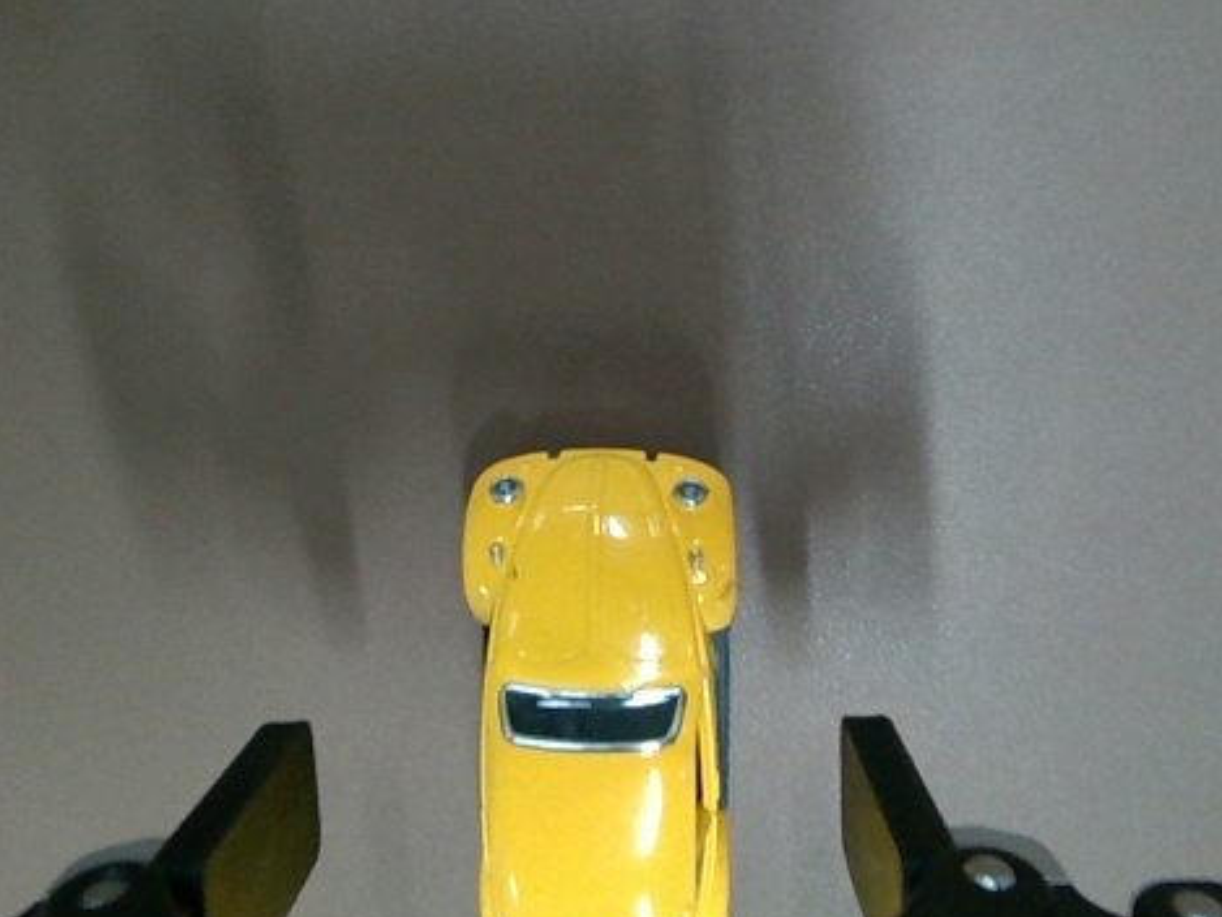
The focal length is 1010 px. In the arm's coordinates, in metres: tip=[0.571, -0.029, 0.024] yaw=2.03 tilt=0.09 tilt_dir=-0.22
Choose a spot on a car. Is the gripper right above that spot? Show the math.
Car: pixel (595, 735)
Where the gripper would land: (581, 740)
Error right in the image ≈ 0.004 m
Error up in the image ≈ 0.010 m
Image right, in the arm's axes = (cos(yaw), sin(yaw)) = (cos(2.03), sin(2.03)) = (-0.443, 0.896)
Image up, in the arm's axes = (-sin(yaw), cos(yaw)) = (-0.896, -0.443)
Move = error right * image right + error up * image up = 0.004 * (-0.443, 0.896) + 0.010 * (-0.896, -0.443) = (-0.011, -0.001) m
New position = tip + move = (0.571, -0.029) + (-0.011, -0.001) = (0.560, -0.030) m
Distance to move = sqrt((-0.011)^2 + (-0.001)^2) = 0.011 m
Lined up (within 0.02 m)? 0.011 < 0.02, so yes
